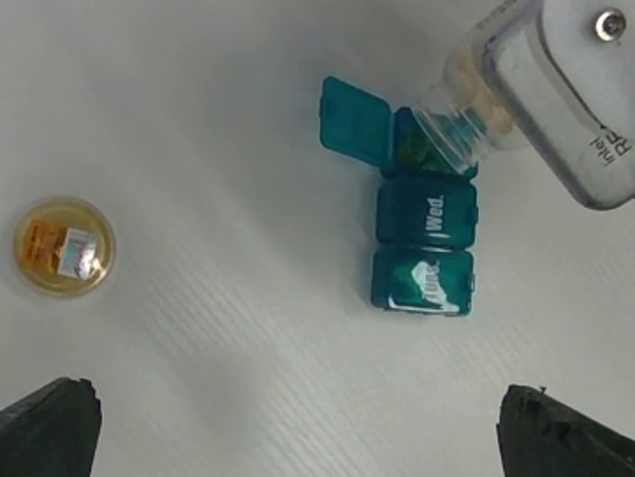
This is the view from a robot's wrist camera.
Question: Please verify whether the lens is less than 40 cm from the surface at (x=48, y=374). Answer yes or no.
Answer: Yes

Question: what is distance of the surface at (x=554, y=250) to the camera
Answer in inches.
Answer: The depth is 13.1 in.

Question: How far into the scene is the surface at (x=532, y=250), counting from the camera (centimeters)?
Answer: The camera is 32.9 cm from the surface at (x=532, y=250).

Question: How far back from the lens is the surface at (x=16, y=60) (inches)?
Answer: Depth: 11.0 in.

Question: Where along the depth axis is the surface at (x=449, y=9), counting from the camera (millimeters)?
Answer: Estimated at 335 mm.

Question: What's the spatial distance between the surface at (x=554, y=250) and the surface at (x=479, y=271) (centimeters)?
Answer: Best guess: 4.2 cm.

